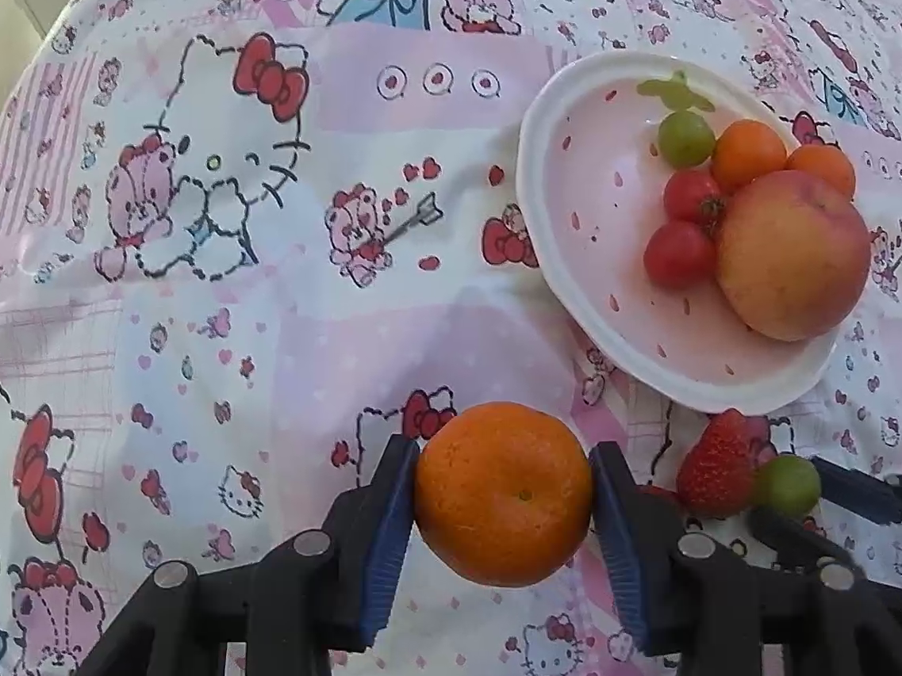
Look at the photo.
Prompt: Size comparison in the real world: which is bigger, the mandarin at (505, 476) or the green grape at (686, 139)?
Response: mandarin

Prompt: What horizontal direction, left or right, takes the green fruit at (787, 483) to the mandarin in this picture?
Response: left

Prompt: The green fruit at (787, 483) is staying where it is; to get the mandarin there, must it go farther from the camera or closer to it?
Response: farther

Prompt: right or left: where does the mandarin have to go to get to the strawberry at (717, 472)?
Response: right

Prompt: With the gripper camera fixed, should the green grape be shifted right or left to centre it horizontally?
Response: left

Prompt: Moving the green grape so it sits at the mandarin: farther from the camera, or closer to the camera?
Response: closer

